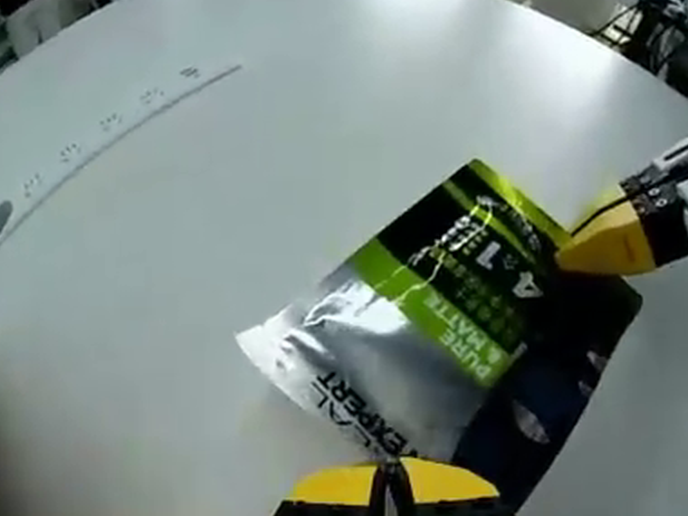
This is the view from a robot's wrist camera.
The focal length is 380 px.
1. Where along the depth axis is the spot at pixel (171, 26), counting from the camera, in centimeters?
38.8 centimeters.
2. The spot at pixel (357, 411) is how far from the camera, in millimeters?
125 millimeters.
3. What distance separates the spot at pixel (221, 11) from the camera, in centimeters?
40.0 centimeters.
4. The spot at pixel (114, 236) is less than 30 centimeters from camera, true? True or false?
True.
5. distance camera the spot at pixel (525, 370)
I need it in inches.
5.3 inches.
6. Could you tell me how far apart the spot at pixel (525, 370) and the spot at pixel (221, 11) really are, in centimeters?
50.5 centimeters.
